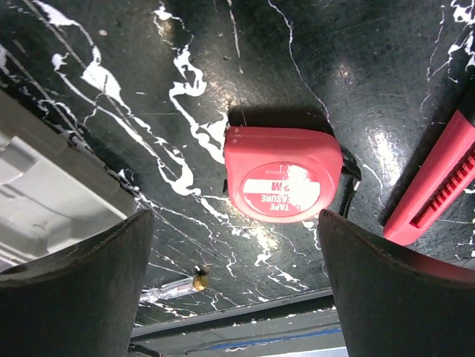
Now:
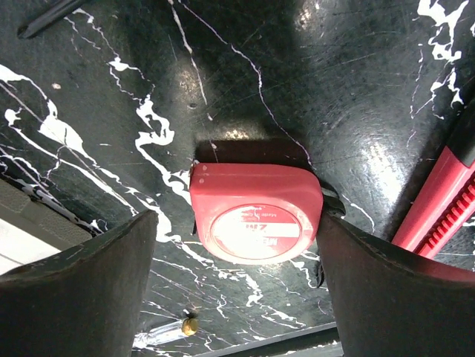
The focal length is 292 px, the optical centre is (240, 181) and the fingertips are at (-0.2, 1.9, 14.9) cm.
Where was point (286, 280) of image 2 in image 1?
[295, 240]
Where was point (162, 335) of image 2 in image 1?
[173, 290]
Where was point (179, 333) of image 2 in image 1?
[189, 288]
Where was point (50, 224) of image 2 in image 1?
[84, 168]
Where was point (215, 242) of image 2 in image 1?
[243, 198]
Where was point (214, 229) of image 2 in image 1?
[243, 186]
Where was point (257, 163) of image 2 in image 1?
[285, 127]
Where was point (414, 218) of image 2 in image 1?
[421, 181]
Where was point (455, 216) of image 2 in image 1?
[459, 178]
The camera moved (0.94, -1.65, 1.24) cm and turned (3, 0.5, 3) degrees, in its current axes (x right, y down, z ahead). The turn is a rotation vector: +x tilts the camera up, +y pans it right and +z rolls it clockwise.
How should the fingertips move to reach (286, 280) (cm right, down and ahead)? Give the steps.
Same point in image 1: (295, 240)
Lens distortion: small
Without the rotation = (295, 240) rotated by (-3, -0.5, -3) degrees = (296, 253)
Disparity in y = 253 - 280 = -27 px
Pixels from centre = 253 - 181 = 72 px
Depth = (focal length * move down - pixels from centre * move ahead) / disparity = (292 * (-1.65) - 72 * 1.24) / (-27) = (-481.8 - 89.28) / (-27) = -571.08 / (-27) = 21.2 cm
Right of the camera = (x - centre x) * depth / focal length = (286 - 240) * 21.2 / 292 = 3.3 cm
Down from the camera = (y - centre y) * depth / focal length = (280 - 181) * 21.2 / 292 = 7.2 cm
Offset = (right, down, depth) - fingertips = (3.3, 7.2, 21.2) - (-0.2, 1.9, 14.9) = (3.5, 5.3, 6.3) cm
Between the fingers? no
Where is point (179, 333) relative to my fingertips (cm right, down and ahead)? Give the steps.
Same point in image 1: (189, 288)
Lens distortion: small
Without the rotation = (189, 288) rotated by (-3, -0.5, -3) degrees = (191, 309)
Disparity in y = 309 - 333 = -24 px
Pixels from centre = 309 - 181 = 128 px
Depth = (focal length * move down - pixels from centre * move ahead) / disparity = (292 * (-1.65) - 128 * 1.24) / (-24) = (-481.8 - 158.72) / (-24) = -640.52 / (-24) = 26.7 cm
Right of the camera: about -5.7 cm
Down from the camera: about 14.0 cm
Offset = (right, down, depth) - fingertips = (-5.7, 14.0, 26.7) - (-0.2, 1.9, 14.9) = (-5.5, 12.1, 11.8) cm
Between the fingers? no
